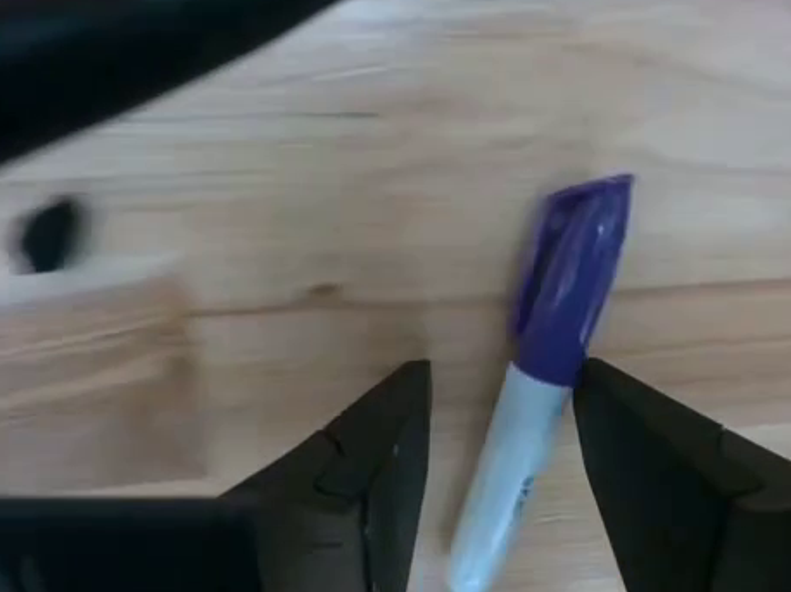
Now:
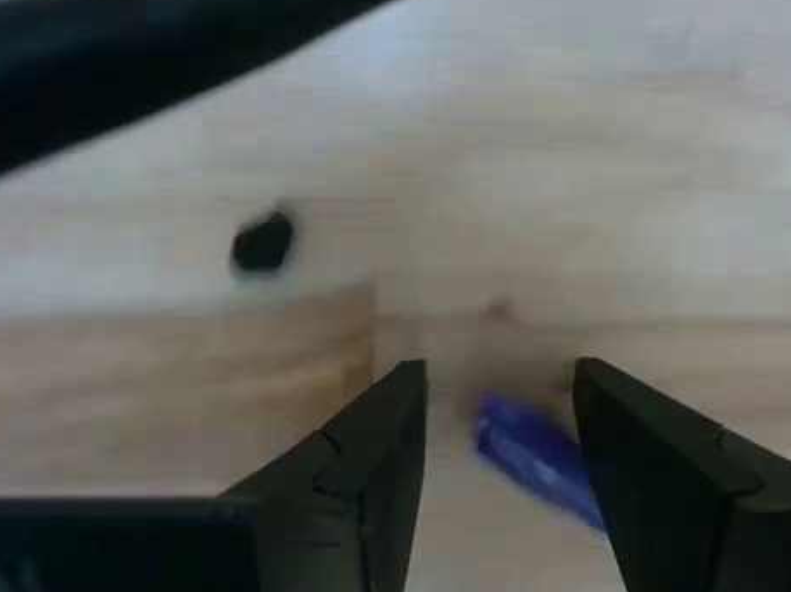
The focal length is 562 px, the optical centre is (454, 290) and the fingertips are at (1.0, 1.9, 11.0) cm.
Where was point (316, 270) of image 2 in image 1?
[115, 257]
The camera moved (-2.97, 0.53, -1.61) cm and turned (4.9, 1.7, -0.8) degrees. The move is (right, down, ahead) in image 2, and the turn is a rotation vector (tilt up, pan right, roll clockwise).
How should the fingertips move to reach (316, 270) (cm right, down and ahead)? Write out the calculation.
Same point in image 1: (115, 257)
Lens distortion: small
With the camera's turn undone = (115, 257) rotated by (-4.9, -1.7, 0.8) degrees = (93, 300)
Shift in x = 93 - 316 = -223 px
Pixels from centre = 93 - 454 = -361 px
Depth = (focal length × move right - pixels from centre × move ahead) / shift = (562 × (-2.97) - (-361) × (-1.61)) / (-223) = (-1669.14 - 581.21) / (-223) = -2250.35 / (-223) = 10.1 cm
Right of the camera = (x - centre x) × depth / focal length = (316 - 454) × 10.1 / 562 = -2.5 cm
Down from the camera = (y - centre y) × depth / focal length = (270 - 290) × 10.1 / 562 = -0.4 cm
From the fingertips = (right, down, depth) - fingertips = (-2.5, -0.4, 10.1) - (1.0, 1.9, 11.0) = (-3.5, -2.3, -0.9) cm
Would the fingertips close on that exact spot? no
